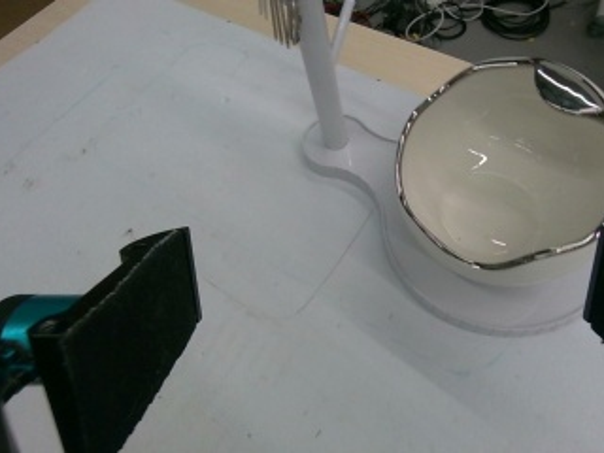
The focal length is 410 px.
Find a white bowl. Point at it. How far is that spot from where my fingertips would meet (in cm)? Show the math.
Where the fingertips would meet: at (378, 257), depth: about 11.2 cm
White bowl: at (516, 163), depth: about 28.7 cm
Forward = object depth - fingertip depth = 28.7 - 11.2 = 17.5 cm
Right of the fingertips: about 11.1 cm
Down from the fingertips: about -5.3 cm
Straight-line distance = sqrt(forward^2 + right^2 + down^2) = sqrt(17.5^2 + 11.1^2 + (-5.3)^2) = 21.4 cm
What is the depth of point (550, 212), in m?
0.28
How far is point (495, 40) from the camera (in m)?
1.35
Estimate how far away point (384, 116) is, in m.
0.37
